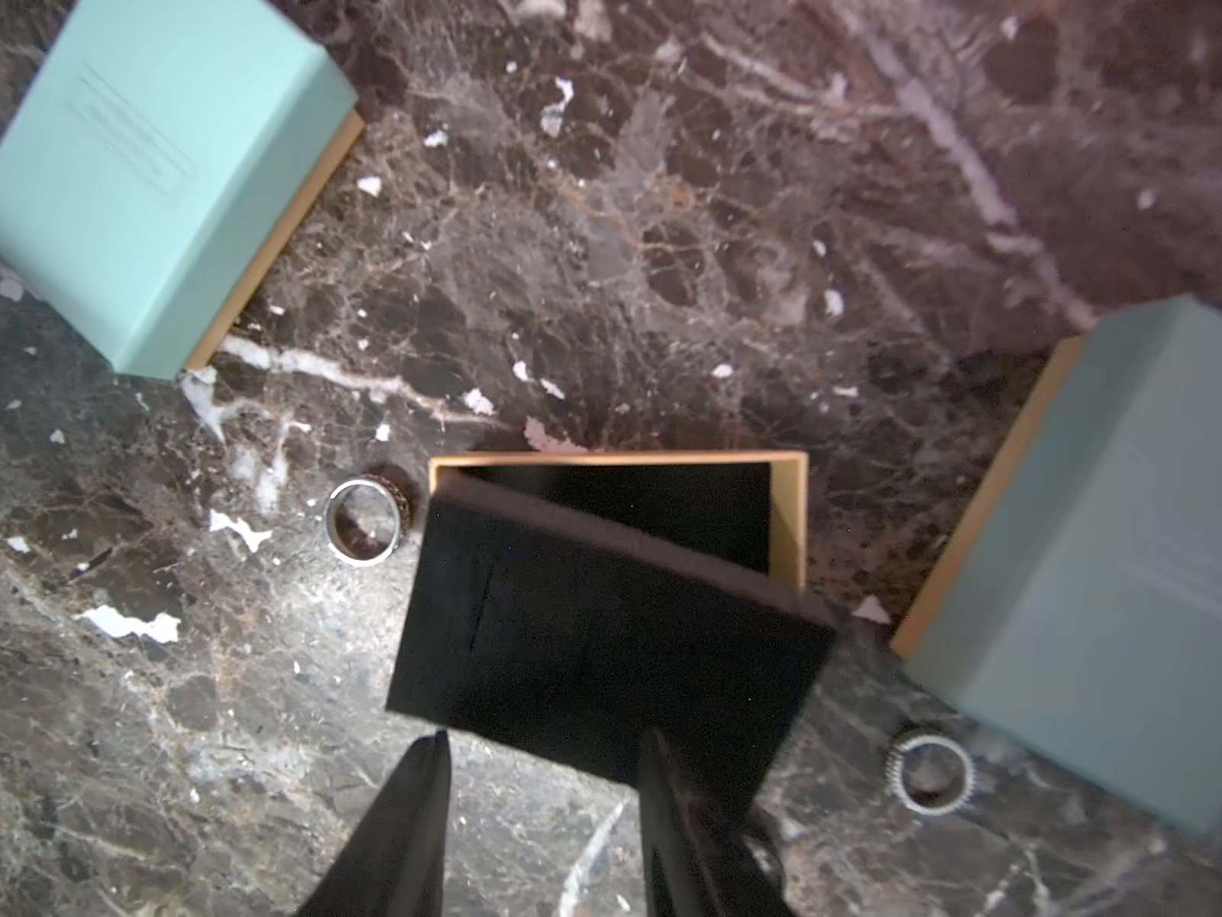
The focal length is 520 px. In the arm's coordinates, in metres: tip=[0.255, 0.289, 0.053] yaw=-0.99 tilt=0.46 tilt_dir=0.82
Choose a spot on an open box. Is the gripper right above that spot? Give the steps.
Open box: pixel (788, 509)
Spot straight below the gripper: (540, 759)
Offset right in the image ≈ 0.051 m
Offset up in the image ≈ 0.043 m
Image right, in the arm's axes = (cos(yaw), sin(yaw)) = (cos(-0.99), sin(-0.99)) = (0.549, -0.836)
Image up, in the arm's axes = (-sin(yaw), cos(yaw)) = (0.836, 0.549)
Move = offset right * image right + offset up * image up = 0.051 * (0.549, -0.836) + 0.043 * (0.836, 0.549) = (0.064, -0.019) m
New position = tip + move = (0.255, 0.289) + (0.064, -0.019) = (0.319, 0.270) m
Distance to move = sqrt(0.064^2 + (-0.019)^2) = 0.067 m
Lined up (within 0.02 m)? 0.067 >= 0.02, so no
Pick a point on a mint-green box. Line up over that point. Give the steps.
Mint-green box: pixel (1120, 555)
Spot straight below the gripper: (540, 759)
Offset right in the image ≈ 0.105 m
Offset up in the image ≈ 0.038 m
Image right, in the arm's axes = (cos(yaw), sin(yaw)) = (cos(-0.99), sin(-0.99)) = (0.549, -0.836)
Image up, in the arm's axes = (-sin(yaw), cos(yaw)) = (0.836, 0.549)
Move = offset right * image right + offset up * image up = 0.105 * (0.549, -0.836) + 0.038 * (0.836, 0.549) = (0.089, -0.067) m
New position = tip + move = (0.255, 0.289) + (0.089, -0.067) = (0.344, 0.222) m
Distance to move = sqrt(0.089^2 + (-0.067)^2) = 0.111 m
Already lined up (within 0.02 m)? 0.111 >= 0.02, so no
